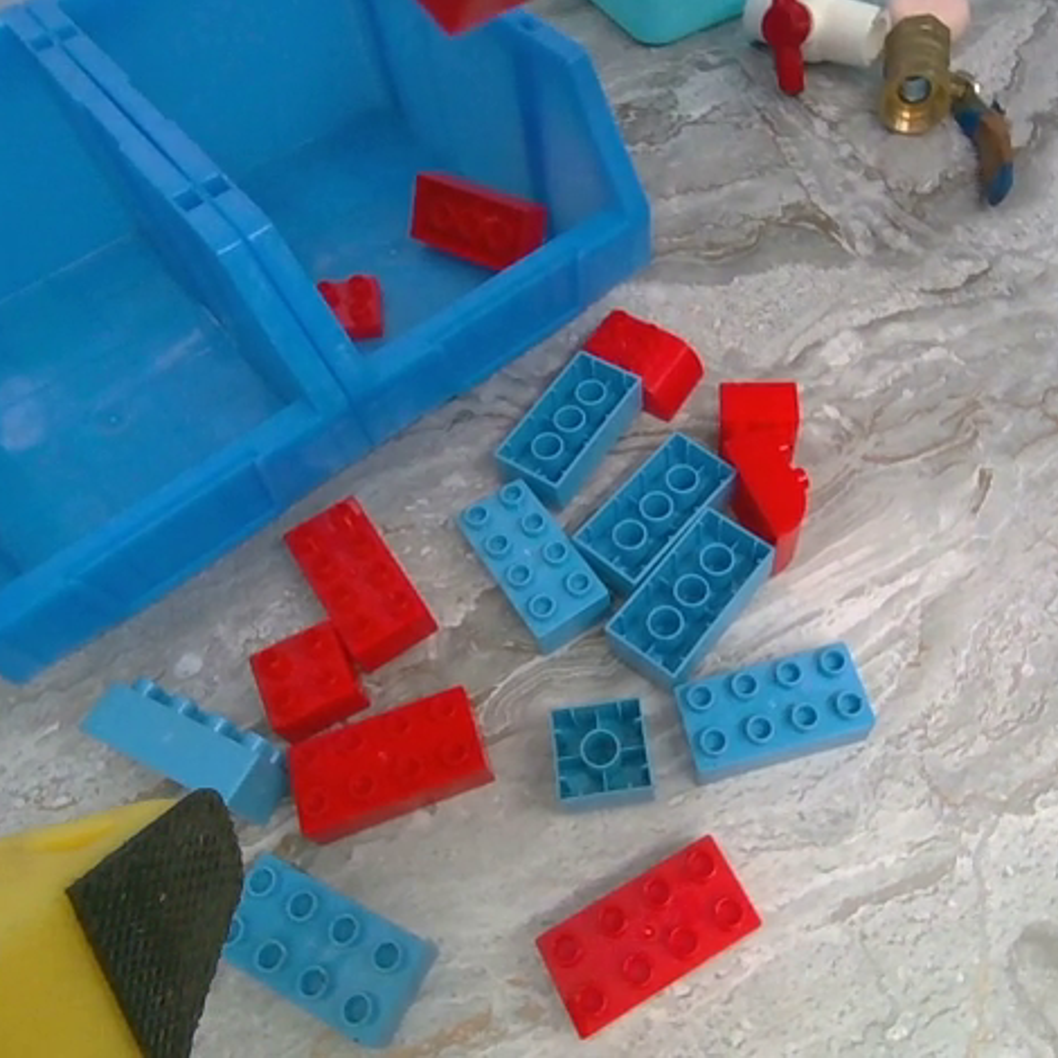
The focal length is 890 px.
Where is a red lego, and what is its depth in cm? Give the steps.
Pixel: (649, 933)
Endpoints: (559, 989), (738, 880)
Size in pixels = sqrt((738 - 559)^2 + (989 - 880)^2) = 210 px
Real size ≈ 6.3 cm
Distance = focal length * real size / size in pixels = 890 * 6.3 / 210 = 26.7 cm
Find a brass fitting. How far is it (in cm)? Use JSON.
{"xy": [917, 68], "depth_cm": 46.6}
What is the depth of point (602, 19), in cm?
55.2
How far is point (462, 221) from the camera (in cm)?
42.5
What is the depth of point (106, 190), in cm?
43.7
